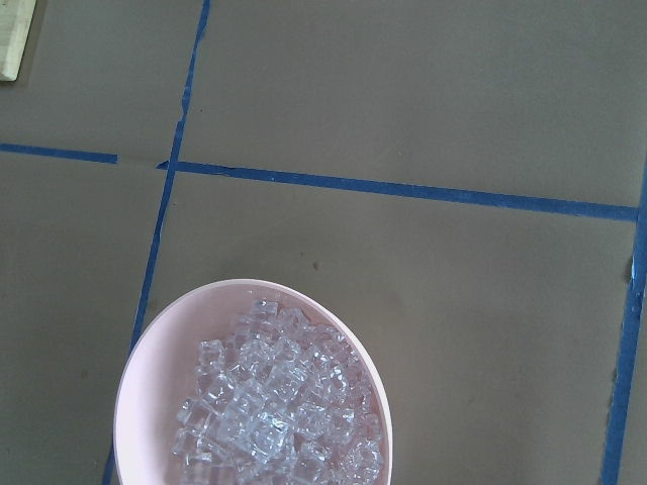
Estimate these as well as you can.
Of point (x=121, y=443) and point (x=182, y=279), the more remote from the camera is point (x=182, y=279).
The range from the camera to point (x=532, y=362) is 34 centimeters.
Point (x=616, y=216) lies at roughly 33 centimeters from the camera.
